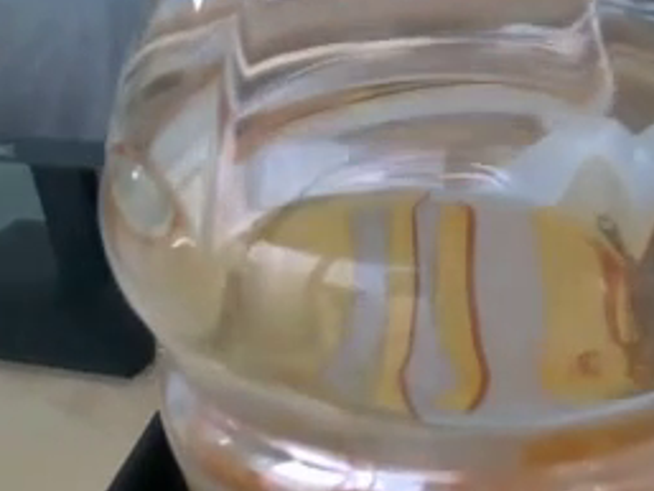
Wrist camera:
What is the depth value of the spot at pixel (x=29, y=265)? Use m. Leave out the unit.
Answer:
0.639
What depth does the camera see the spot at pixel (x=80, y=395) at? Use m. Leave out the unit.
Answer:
0.487
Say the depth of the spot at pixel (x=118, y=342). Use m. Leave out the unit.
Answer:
0.523
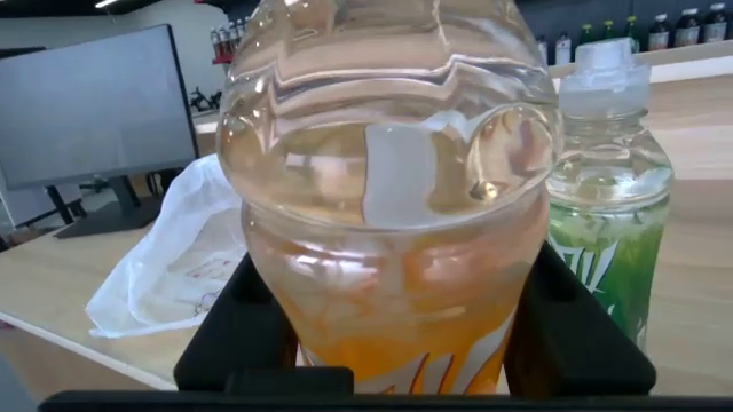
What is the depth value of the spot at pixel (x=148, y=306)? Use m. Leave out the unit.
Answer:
0.459
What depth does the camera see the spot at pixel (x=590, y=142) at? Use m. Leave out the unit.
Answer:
0.209
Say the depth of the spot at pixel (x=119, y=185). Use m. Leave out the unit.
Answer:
0.865
